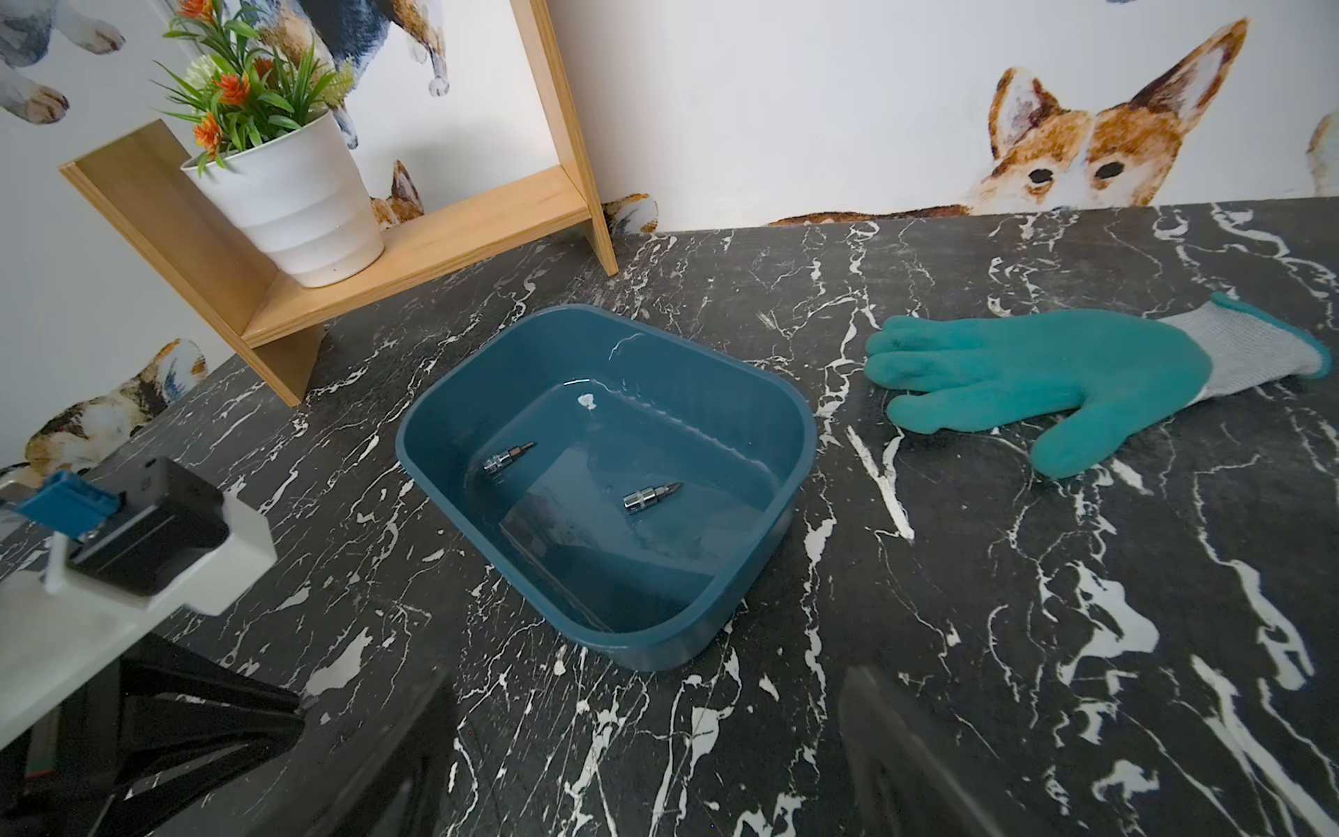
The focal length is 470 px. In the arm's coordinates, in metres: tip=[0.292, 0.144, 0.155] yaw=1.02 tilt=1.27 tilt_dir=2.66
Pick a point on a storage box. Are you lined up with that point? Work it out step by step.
Storage box: at (653, 642)
Going straight down, the gripper lands at: (728, 819)
Error right in the picture ≈ -0.018 m
Error up in the picture ≈ 0.042 m
Picture right, in the arm's axes = (cos(yaw), sin(yaw)) = (cos(1.02), sin(1.02)) = (0.523, 0.852)
Picture up, in the arm's axes = (-sin(yaw), cos(yaw)) = (-0.852, 0.523)
Move = error right · picture right + error up · picture up = -0.018 · (0.523, 0.852) + 0.042 · (-0.852, 0.523) = (-0.045, 0.007) m
New position = tip + move = (0.292, 0.144) + (-0.045, 0.007) = (0.247, 0.151) m
Length of the move = √((-0.045)² + 0.007²) = 0.046 m
Lined up (within 0.02 m)? 0.046 ≥ 0.02, so no
